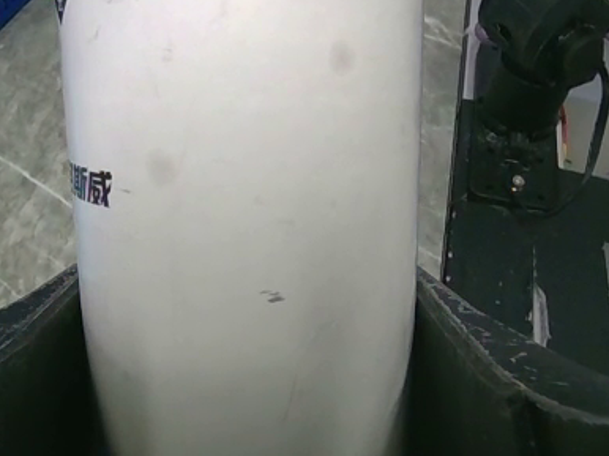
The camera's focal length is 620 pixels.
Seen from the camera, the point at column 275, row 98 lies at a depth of 8.2 centimeters.
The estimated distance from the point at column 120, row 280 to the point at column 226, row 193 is 2.3 centimeters.
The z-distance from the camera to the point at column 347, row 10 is 8.2 centimeters.
